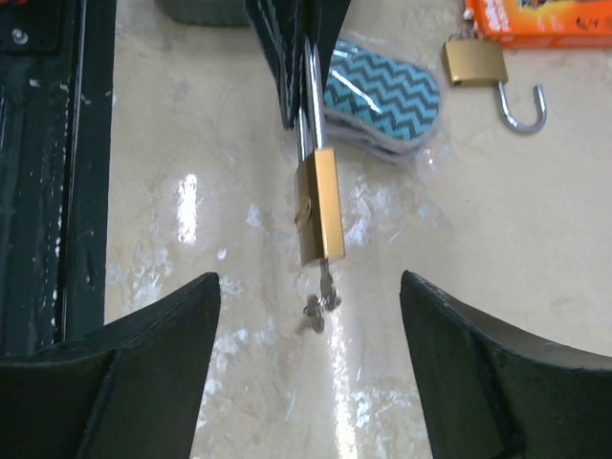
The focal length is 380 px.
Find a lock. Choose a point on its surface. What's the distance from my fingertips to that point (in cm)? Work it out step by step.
Where the fingertips would meet: at (310, 280), depth ≈ 14.9 cm
Lock: at (474, 62), depth ≈ 41.0 cm
Forward = object depth - fingertip depth = 41.0 - 14.9 = 26.1 cm
Right of the fingertips ≈ 17.9 cm
Down from the fingertips ≈ -20.8 cm
Distance = sqrt(forward^2 + right^2 + down^2) = sqrt(26.1^2 + 17.9^2 + (-20.8)^2) = 37.9 cm
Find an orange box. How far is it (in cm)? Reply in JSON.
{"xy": [521, 24], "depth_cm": 41.8}
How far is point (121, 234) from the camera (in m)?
0.355
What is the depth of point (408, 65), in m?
0.354
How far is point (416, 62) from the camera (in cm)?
42.4
